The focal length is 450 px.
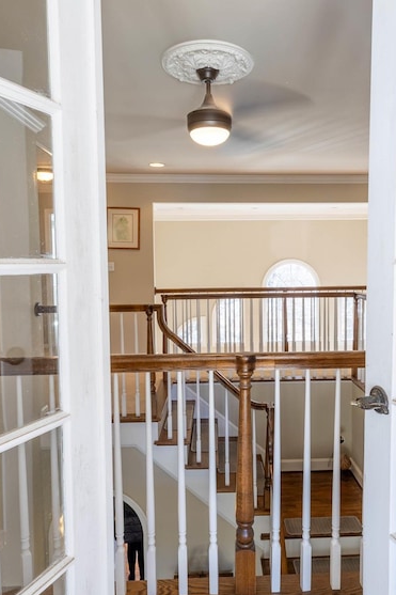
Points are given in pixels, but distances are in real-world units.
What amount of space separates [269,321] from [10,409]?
5.11 meters

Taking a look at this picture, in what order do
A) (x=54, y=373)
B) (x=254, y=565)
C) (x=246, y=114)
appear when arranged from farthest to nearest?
(x=246, y=114) > (x=254, y=565) > (x=54, y=373)

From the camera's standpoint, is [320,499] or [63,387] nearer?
[63,387]

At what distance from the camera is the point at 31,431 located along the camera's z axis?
99cm

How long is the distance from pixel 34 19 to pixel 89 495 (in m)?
1.10

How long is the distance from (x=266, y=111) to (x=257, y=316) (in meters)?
3.72

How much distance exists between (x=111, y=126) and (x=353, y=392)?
371 cm

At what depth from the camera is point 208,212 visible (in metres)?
8.43

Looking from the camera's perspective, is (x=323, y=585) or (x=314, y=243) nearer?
(x=323, y=585)

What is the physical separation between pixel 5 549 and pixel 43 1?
1156 millimetres

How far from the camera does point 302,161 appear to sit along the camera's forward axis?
4.81 metres

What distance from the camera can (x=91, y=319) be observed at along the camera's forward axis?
114 cm

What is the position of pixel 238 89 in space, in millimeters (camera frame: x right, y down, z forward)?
(272, -1351, 2880)

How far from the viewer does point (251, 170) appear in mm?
5216

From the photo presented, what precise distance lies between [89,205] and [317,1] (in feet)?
4.77

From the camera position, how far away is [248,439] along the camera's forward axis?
1762 millimetres

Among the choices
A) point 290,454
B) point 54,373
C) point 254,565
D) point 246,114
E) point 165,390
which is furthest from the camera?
point 290,454

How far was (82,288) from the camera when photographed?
111cm

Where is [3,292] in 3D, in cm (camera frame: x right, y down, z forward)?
(-40, -1, 96)

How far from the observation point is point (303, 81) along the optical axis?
8.86 ft

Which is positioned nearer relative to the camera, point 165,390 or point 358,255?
point 165,390

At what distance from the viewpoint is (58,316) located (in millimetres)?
1052

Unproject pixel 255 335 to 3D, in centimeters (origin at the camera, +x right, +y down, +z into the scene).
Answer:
(88, 57, 665)
